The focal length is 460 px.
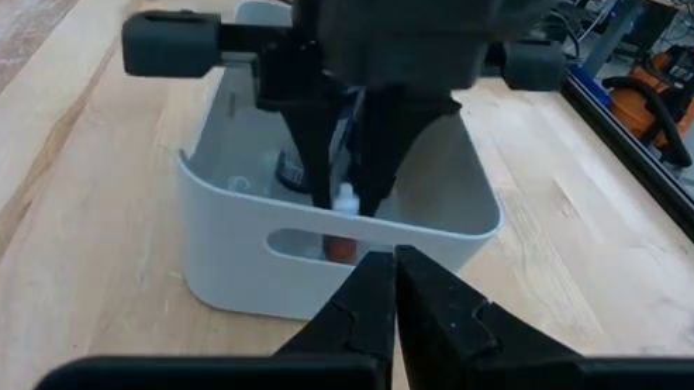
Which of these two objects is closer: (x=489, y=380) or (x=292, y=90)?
(x=489, y=380)

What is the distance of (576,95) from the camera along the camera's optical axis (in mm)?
545

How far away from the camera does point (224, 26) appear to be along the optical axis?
0.618ft

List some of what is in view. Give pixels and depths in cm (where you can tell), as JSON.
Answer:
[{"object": "tray", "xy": [235, 266], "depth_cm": 19.4}, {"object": "held bottle", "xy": [347, 203]}]

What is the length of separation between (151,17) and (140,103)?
0.157m

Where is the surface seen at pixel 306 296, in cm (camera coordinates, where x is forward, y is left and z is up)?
(20.9, 1.8, -4.6)

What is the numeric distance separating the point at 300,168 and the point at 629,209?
30.7 centimetres

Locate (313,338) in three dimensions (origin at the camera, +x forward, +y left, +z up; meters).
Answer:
(0.064, 0.005, -0.020)

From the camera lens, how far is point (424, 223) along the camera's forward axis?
0.893ft

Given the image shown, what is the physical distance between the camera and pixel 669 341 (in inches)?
11.49

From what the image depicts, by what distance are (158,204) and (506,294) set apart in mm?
212

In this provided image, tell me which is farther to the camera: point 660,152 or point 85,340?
point 660,152

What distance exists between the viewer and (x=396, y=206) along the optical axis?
30.5cm

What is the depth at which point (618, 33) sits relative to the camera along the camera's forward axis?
267.3 centimetres

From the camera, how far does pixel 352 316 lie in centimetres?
7.1

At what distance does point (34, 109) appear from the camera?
282 mm

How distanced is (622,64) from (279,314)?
378.4cm

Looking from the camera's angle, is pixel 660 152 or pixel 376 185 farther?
pixel 660 152
